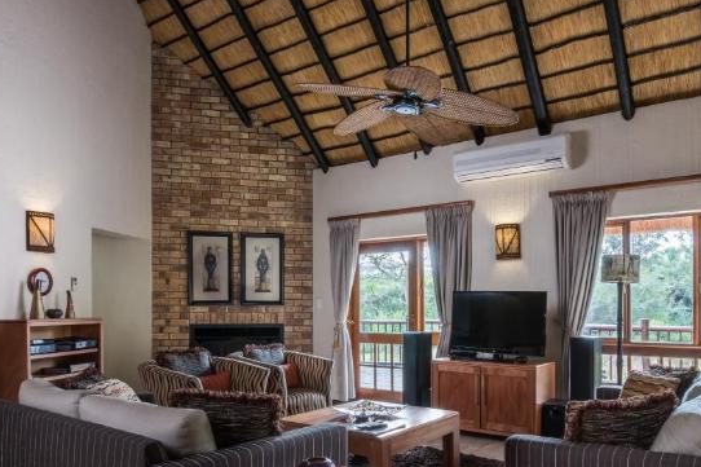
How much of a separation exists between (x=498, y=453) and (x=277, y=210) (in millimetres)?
4078

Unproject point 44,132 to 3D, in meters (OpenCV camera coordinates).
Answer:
(-2.63, -0.82, 5.39)

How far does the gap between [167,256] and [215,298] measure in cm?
70

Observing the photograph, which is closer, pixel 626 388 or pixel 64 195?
pixel 626 388

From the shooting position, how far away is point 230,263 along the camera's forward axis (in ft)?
22.3

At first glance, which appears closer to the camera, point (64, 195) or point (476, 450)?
point (476, 450)

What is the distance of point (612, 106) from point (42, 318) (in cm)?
532

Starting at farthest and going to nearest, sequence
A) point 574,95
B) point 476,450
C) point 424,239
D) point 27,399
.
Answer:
1. point 424,239
2. point 574,95
3. point 476,450
4. point 27,399

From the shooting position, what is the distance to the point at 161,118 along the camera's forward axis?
678cm

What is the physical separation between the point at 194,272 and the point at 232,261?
0.44 m

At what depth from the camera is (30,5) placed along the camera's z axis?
5429mm

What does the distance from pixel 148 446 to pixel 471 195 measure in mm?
4531

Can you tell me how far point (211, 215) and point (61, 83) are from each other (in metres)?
1.90

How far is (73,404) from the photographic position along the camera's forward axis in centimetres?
252

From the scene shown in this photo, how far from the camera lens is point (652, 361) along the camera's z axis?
4.63 m

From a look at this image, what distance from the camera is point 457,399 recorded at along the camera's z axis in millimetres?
4951

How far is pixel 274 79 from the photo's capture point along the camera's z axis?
6299mm

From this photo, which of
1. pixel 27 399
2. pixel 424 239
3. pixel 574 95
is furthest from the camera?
pixel 424 239

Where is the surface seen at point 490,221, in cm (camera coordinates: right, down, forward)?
(149, -10, 567)

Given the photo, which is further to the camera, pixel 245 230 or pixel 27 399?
pixel 245 230

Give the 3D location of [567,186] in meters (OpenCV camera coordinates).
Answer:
(2.10, -0.43, 5.19)

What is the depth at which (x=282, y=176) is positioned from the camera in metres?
7.14

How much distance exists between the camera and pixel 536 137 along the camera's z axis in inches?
213
